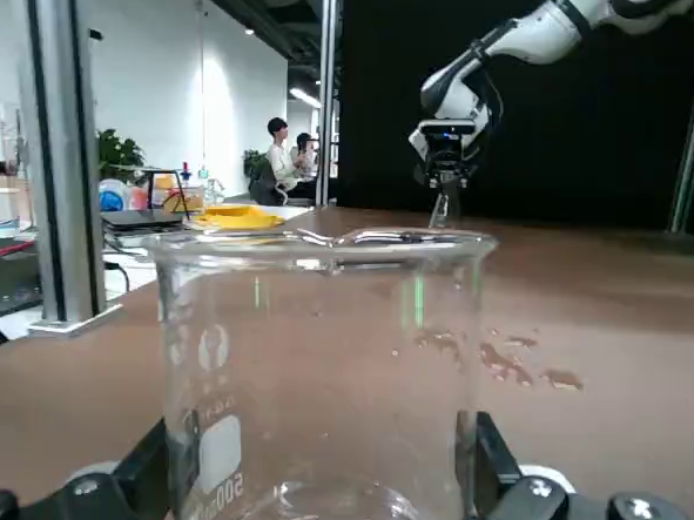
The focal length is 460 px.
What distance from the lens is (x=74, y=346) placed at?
0.394 meters

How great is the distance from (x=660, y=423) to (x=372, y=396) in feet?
0.952

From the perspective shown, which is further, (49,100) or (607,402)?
(49,100)

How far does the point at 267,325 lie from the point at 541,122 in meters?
1.530

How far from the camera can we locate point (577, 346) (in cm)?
44.7

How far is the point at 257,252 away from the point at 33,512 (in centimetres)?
7.5

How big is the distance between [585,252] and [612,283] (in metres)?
0.276

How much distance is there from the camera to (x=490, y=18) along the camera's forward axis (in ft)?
4.543

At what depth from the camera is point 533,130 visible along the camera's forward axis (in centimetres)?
144.9

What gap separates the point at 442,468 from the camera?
0.145 metres

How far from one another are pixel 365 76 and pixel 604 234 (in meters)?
0.868

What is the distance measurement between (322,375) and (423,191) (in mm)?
1447

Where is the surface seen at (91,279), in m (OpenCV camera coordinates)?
(-0.241, 0.019, 0.431)

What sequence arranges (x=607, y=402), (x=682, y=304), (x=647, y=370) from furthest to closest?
1. (x=682, y=304)
2. (x=647, y=370)
3. (x=607, y=402)

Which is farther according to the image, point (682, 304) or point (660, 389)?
point (682, 304)

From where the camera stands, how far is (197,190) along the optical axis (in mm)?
1244

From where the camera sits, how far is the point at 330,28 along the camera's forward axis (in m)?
1.444

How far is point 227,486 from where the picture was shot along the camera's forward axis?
5.36 inches

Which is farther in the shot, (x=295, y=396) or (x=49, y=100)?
(x=49, y=100)

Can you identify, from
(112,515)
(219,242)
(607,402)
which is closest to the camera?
(112,515)

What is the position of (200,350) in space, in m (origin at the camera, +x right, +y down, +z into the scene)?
(-0.042, 0.026, 0.129)

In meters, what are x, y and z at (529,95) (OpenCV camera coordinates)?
(0.573, -0.518, 1.428)

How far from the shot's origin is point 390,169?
1532 mm
